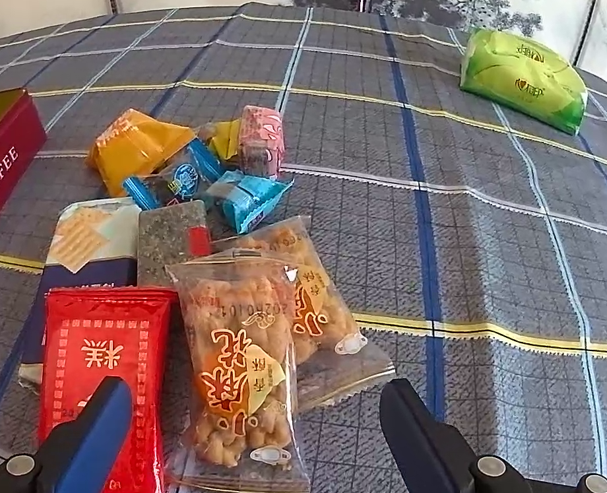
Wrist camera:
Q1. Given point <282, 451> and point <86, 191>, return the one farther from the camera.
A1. Point <86, 191> is farther.

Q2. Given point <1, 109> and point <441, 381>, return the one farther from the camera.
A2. Point <1, 109> is farther.

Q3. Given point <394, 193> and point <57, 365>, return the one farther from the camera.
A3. Point <394, 193> is farther.

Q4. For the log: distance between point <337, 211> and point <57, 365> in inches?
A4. About 6.9 in apart.

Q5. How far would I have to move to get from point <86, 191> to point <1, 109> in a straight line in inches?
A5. It's about 5.7 in.

